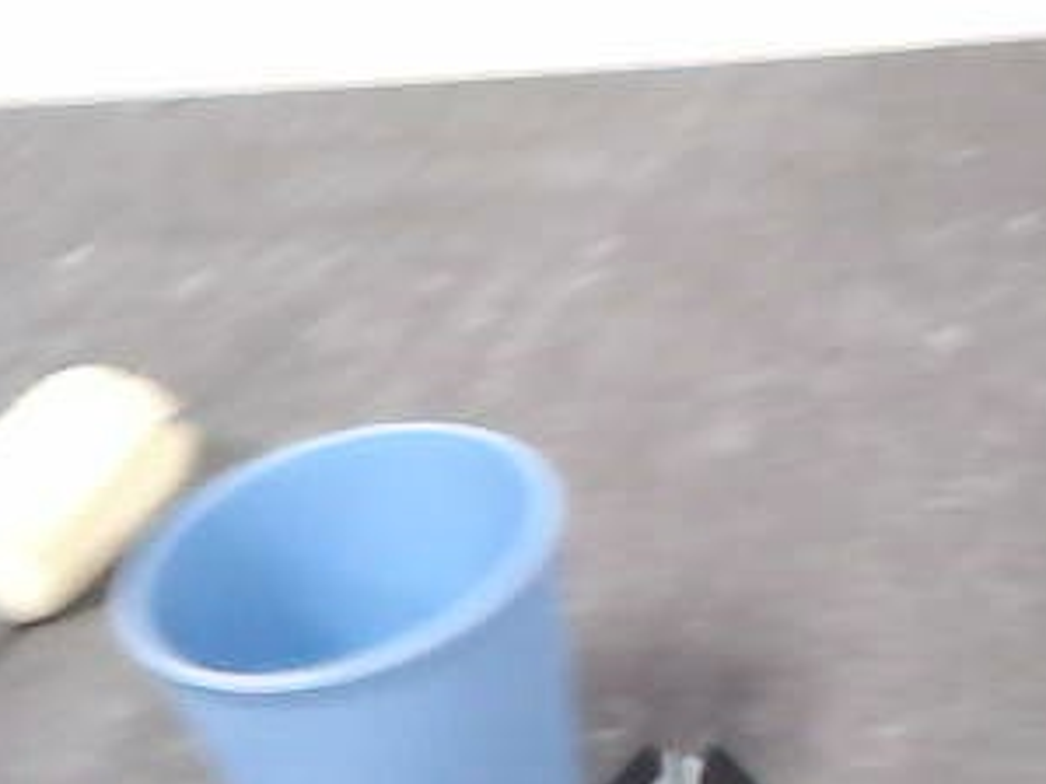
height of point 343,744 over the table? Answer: It's 8.5 centimetres up.
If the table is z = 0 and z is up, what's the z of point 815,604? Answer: Its height is 0.0 centimetres.
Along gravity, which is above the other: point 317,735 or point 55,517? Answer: Point 317,735 is higher.
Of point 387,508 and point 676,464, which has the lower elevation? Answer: It's point 676,464.
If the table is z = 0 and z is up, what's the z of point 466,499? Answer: It's 8.7 centimetres up.
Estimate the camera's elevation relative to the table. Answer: The camera is at 27.1 centimetres.
